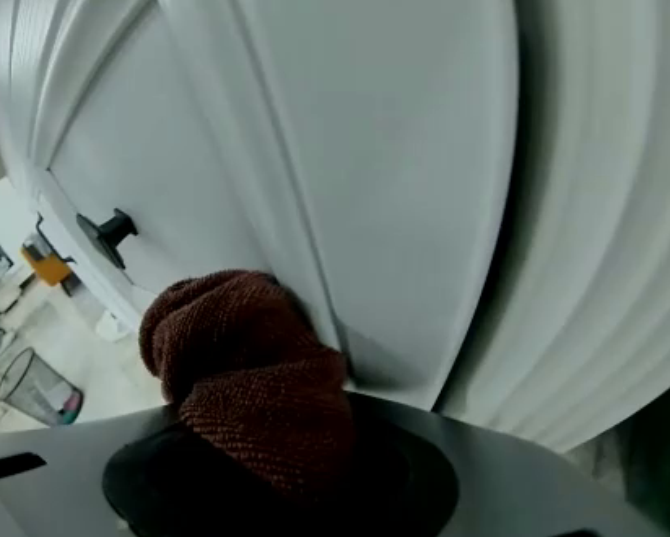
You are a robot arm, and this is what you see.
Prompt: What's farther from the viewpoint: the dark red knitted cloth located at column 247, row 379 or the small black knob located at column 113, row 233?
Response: the small black knob

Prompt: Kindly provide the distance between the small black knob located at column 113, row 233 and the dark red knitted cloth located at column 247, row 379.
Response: ~0.098 m

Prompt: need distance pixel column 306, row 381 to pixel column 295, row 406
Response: ~0.009 m

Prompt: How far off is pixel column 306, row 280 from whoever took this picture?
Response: ~0.072 m

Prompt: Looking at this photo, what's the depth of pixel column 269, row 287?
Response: ~0.082 m

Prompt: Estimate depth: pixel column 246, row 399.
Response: ~0.063 m

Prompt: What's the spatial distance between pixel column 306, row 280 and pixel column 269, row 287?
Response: ~0.017 m

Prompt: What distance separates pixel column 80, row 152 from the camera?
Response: ~0.068 m

